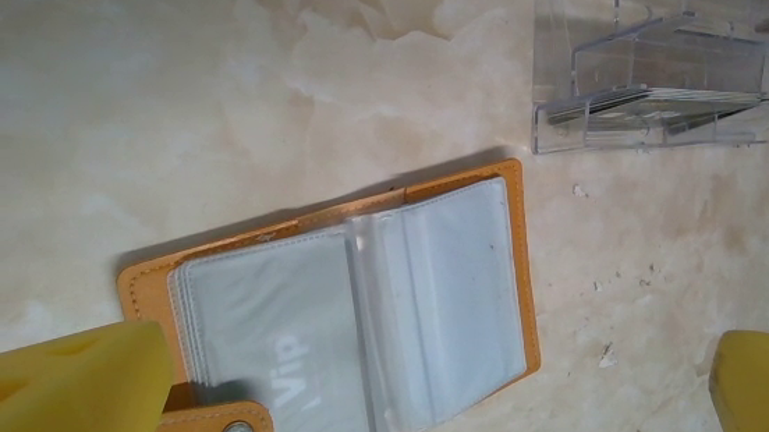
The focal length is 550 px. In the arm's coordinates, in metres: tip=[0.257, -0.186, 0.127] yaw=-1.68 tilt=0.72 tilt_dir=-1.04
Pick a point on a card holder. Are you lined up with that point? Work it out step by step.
Card holder: pixel (347, 317)
Where the gripper would land if lowered straight down: (255, 241)
Gap right in the image ~ 0.033 m
Gap up in the image ~ -0.031 m
Image right, in the arm's axes = (cos(yaw), sin(yaw)) = (cos(-1.68), sin(-1.68)) = (-0.109, -0.994)
Image up, in the arm's axes = (-sin(yaw), cos(yaw)) = (0.994, -0.109)
Move = gap right * image right + gap up * image up = 0.033 * (-0.109, -0.994) + (-0.031) * (0.994, -0.109) = (-0.034, -0.029) m
Goal = tip + move = (0.257, -0.186) + (-0.034, -0.029) = (0.223, -0.215) m
Length of the move = sqrt((-0.034)**2 + (-0.029)**2) = 0.045 m
Lined up (within 0.02 m)? 0.045 >= 0.02, so no
